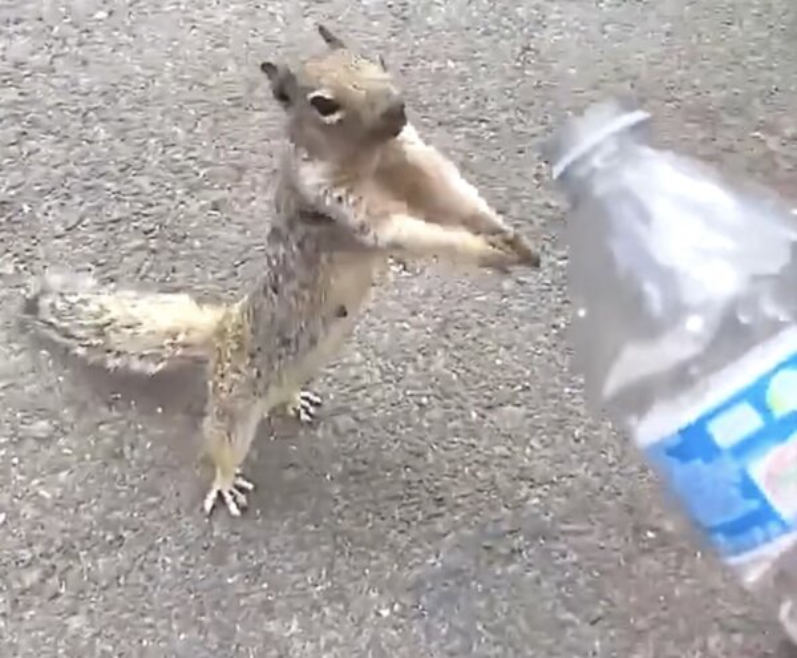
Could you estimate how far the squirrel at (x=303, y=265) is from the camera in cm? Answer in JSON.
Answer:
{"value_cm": 87.0}
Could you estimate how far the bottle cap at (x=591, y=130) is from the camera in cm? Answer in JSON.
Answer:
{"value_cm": 77.7}
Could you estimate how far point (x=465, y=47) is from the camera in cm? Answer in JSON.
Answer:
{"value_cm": 105.2}
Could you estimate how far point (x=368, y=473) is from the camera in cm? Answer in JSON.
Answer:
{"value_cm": 93.5}
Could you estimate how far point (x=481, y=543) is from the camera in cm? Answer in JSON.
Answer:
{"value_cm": 91.7}
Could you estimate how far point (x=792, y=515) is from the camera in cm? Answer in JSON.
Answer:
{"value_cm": 75.3}
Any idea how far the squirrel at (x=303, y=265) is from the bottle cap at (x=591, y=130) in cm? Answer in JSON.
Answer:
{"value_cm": 13.9}
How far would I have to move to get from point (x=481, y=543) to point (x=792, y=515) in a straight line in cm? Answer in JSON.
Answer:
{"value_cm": 18.8}
